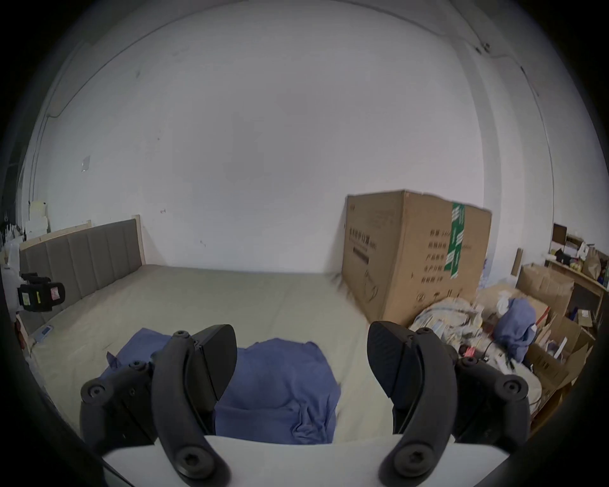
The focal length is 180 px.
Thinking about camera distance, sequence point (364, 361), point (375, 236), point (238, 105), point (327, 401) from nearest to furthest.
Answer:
point (327, 401)
point (364, 361)
point (375, 236)
point (238, 105)

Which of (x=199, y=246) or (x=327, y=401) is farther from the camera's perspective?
(x=199, y=246)

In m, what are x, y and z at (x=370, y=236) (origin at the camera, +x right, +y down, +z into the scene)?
(0.274, -0.033, 0.720)

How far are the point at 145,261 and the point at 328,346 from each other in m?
1.446

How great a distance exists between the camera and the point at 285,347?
0.480 metres

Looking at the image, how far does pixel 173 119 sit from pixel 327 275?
1.547 metres

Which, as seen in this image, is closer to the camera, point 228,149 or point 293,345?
point 293,345

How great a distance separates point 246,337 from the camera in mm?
526

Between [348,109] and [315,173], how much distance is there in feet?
1.645

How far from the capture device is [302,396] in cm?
31.2

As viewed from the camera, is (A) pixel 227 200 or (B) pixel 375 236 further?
(A) pixel 227 200

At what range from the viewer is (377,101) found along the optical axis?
2.975ft

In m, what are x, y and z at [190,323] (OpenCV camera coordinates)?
(-0.422, 0.294, 0.541)

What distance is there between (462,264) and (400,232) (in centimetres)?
35.2

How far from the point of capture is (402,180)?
1048mm

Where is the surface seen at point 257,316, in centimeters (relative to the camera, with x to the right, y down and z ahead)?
(-18.4, 28.1, 64.9)

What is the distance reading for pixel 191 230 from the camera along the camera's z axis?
1.043 metres

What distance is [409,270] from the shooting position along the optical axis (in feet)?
1.700

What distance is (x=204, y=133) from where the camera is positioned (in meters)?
0.905

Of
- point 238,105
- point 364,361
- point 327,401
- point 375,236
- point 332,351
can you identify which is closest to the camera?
point 327,401

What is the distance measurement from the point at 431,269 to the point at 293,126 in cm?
103.2

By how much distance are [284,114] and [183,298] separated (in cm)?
115.8

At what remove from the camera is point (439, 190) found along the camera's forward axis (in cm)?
107.3
